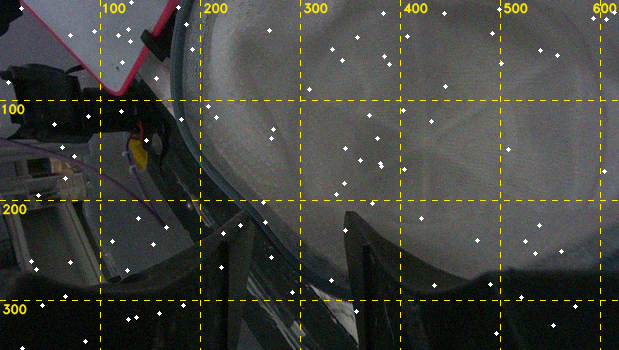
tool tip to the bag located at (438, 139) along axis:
4.5 cm.
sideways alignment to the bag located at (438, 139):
7.7 cm to the right.
